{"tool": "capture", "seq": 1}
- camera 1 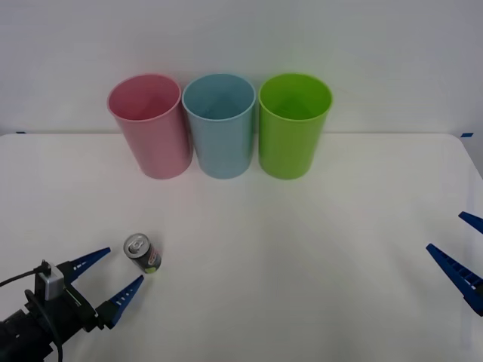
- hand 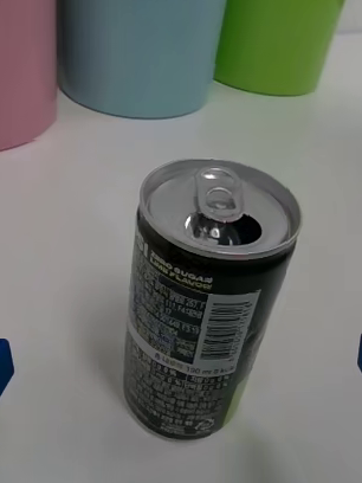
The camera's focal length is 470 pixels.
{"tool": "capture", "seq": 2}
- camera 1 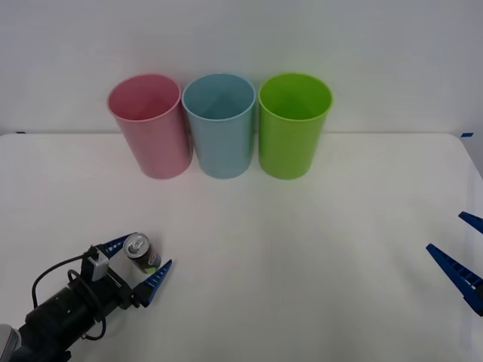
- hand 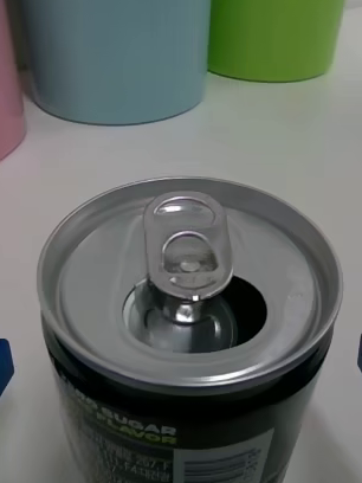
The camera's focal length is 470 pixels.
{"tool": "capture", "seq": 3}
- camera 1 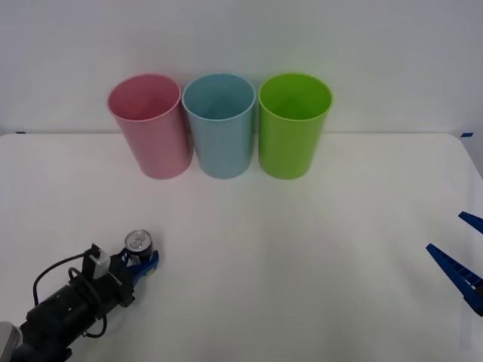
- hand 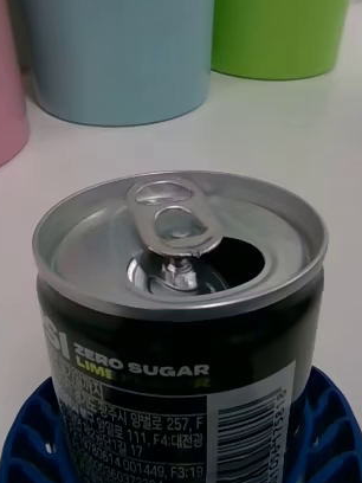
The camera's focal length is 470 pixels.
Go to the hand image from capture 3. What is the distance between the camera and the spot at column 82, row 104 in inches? 13.5
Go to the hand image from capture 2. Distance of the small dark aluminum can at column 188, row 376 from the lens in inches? 2.6
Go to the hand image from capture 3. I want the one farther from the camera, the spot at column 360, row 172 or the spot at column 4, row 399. spot at column 360, row 172
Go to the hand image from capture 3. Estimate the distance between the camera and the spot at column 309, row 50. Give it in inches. 16.1
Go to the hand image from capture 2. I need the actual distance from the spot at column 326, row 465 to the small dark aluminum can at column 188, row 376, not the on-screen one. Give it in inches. 4.6
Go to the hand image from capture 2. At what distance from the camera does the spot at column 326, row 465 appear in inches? 6.2
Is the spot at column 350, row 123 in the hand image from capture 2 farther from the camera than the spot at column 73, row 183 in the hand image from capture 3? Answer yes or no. yes
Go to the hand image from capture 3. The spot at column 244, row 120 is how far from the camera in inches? 14.2
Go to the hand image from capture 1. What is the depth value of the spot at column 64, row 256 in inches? 10.6
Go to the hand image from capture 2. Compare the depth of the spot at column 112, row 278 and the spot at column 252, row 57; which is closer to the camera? spot at column 112, row 278
